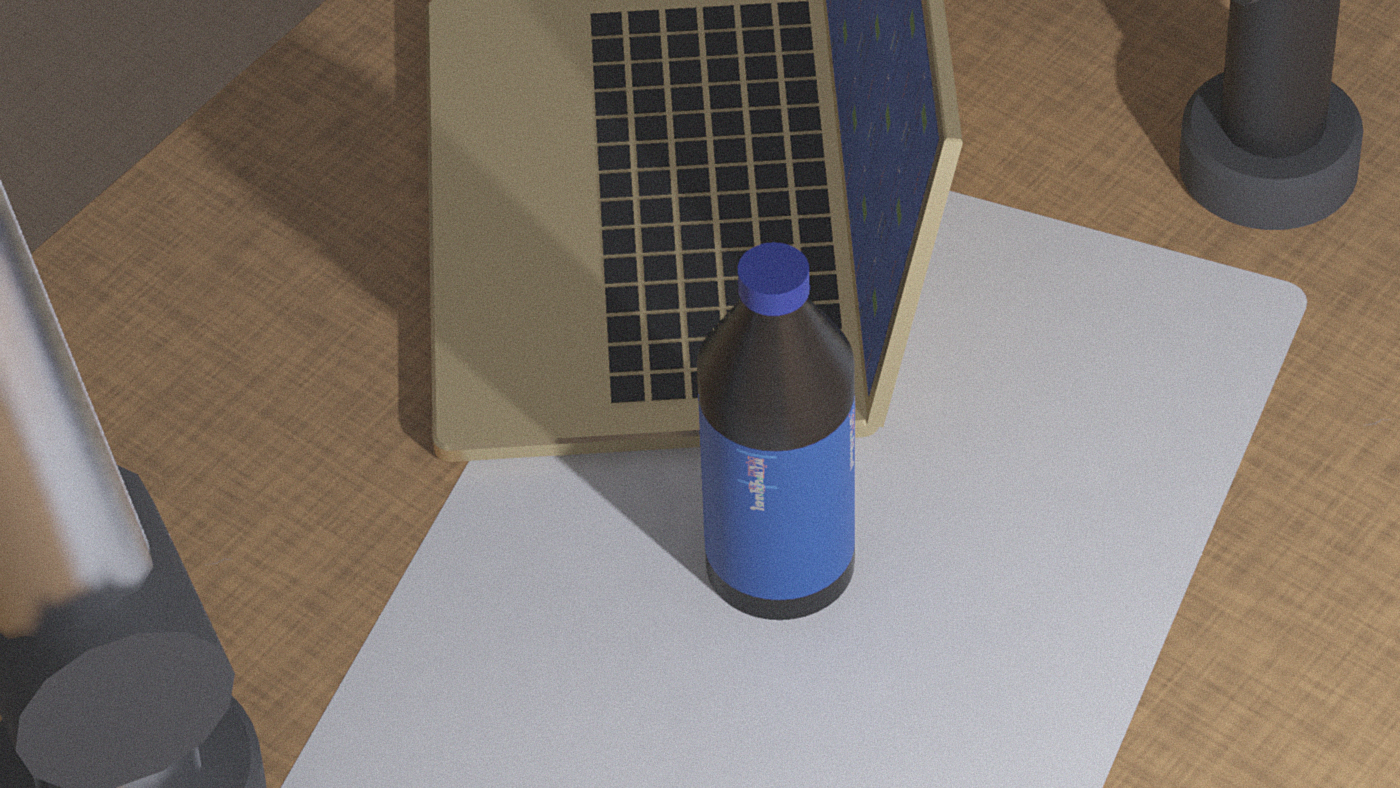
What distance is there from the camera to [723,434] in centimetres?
185.7

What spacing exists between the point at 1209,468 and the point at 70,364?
0.588m

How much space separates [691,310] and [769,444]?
213 millimetres

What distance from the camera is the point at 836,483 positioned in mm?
1885

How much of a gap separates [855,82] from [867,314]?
0.432 feet

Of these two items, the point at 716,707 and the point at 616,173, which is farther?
the point at 616,173

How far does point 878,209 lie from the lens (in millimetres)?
2001

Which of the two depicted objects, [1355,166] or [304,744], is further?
[1355,166]

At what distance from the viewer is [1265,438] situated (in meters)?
2.002

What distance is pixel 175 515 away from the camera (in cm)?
199.0

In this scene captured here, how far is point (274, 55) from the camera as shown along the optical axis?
2190 millimetres

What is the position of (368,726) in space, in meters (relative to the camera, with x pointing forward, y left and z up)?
(1.906, 0.147, -0.147)

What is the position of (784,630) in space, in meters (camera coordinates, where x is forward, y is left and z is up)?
(1.935, -0.038, -0.106)

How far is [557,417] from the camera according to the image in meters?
2.007

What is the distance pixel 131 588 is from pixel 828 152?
1.713ft

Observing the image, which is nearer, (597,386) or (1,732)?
(1,732)

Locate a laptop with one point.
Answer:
(660, 199)

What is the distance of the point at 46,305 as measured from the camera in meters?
1.620
